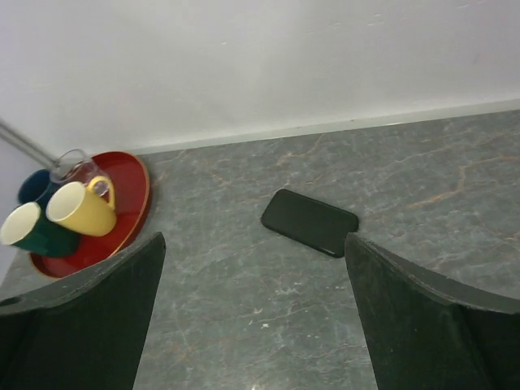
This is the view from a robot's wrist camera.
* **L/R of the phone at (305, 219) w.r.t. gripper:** right
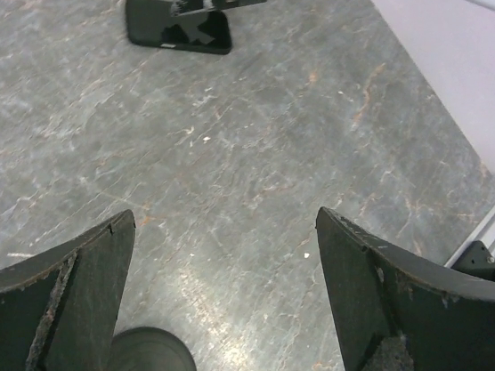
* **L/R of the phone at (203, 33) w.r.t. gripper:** left
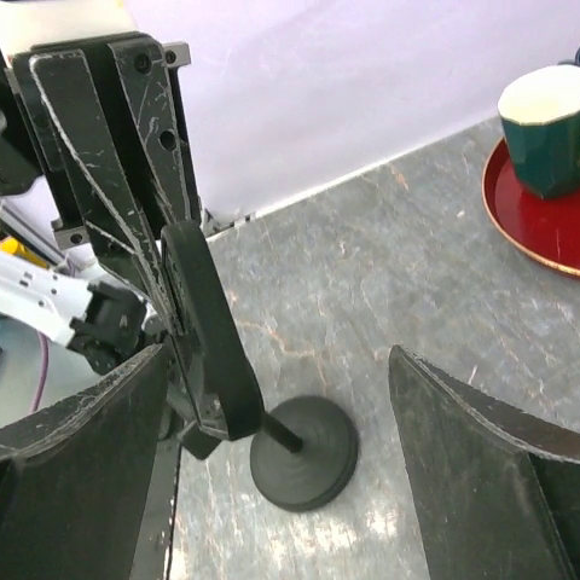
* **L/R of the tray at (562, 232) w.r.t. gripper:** right
